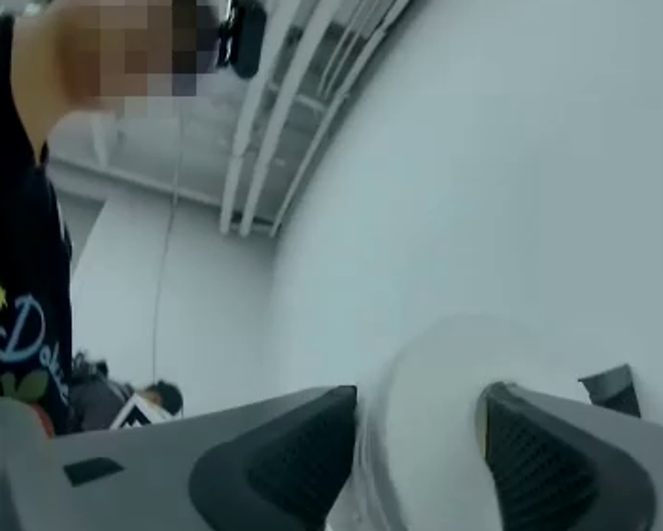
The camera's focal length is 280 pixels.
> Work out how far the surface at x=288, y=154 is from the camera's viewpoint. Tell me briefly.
Looks like 2108 millimetres.
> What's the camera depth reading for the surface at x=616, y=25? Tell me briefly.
About 183 millimetres from the camera.
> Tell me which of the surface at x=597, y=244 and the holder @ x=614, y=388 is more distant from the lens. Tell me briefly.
Looks like the surface at x=597, y=244.
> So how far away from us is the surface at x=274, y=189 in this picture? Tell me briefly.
That's 2404 millimetres.
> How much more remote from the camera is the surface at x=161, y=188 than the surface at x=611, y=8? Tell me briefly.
by 2220 millimetres
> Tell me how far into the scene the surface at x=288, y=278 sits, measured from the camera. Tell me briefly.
Approximately 1822 millimetres.
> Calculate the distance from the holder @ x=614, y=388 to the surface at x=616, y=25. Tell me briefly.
Just about 478 millimetres.
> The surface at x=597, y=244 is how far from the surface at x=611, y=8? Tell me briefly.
Roughly 384 millimetres in a straight line.
